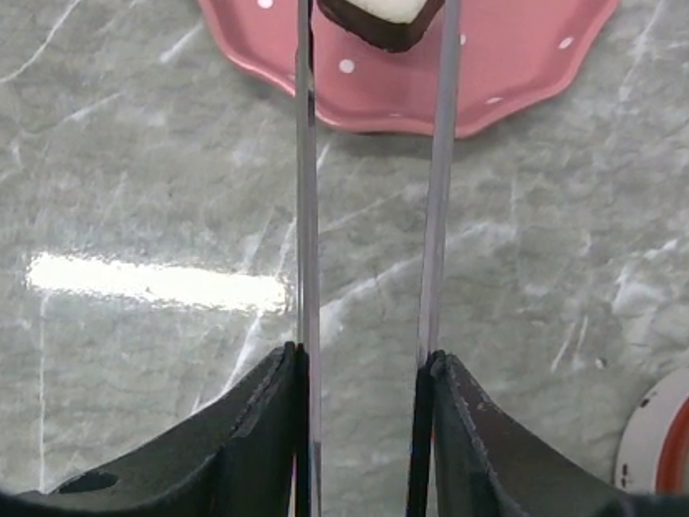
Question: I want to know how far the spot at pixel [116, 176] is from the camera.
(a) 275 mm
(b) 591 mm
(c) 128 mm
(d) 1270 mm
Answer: (a) 275 mm

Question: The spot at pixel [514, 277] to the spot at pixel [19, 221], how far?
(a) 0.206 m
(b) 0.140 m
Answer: (a) 0.206 m

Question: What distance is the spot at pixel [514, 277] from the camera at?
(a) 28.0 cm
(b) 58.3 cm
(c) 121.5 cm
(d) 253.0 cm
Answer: (a) 28.0 cm

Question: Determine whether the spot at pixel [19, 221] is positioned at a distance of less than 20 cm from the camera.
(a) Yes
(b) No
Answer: (b) No

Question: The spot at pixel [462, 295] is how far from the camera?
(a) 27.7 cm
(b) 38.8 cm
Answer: (a) 27.7 cm

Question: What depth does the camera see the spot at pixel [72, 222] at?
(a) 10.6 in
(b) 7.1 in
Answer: (a) 10.6 in

